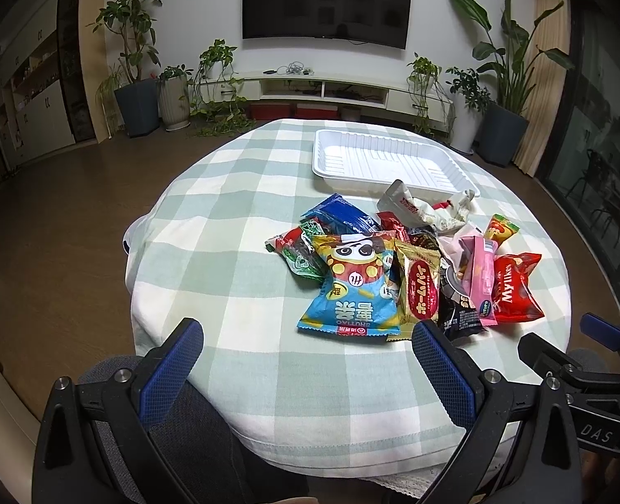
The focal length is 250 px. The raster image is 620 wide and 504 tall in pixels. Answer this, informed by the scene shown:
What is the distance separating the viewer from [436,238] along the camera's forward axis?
0.29 m

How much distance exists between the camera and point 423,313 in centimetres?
19.9

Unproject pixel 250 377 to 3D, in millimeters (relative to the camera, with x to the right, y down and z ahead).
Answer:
(-47, 100, 181)

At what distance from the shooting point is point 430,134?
1.89 m

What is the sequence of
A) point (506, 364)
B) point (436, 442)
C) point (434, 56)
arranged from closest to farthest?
point (436, 442), point (506, 364), point (434, 56)

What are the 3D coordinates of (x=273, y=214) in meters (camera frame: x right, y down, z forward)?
(-0.047, -0.048, 0.325)

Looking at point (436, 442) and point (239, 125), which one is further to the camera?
point (239, 125)

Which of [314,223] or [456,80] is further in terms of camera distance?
[456,80]

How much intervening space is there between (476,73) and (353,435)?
271.5 centimetres

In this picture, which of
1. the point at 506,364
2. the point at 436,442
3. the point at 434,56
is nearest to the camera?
the point at 436,442

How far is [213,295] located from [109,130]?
307.1 centimetres

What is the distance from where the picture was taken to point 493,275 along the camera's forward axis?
0.22 m

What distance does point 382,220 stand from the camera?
0.27m

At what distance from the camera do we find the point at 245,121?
1958 millimetres

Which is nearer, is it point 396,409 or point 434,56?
point 396,409

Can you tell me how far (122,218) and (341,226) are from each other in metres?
1.39

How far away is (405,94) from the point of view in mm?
1739

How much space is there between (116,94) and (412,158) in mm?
2769

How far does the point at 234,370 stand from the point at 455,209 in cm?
33.5

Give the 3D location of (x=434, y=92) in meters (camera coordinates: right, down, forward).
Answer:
(1.106, -1.413, 1.727)

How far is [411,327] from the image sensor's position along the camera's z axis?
0.659ft

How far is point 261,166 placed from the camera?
1.384 ft

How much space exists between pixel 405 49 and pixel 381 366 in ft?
7.93
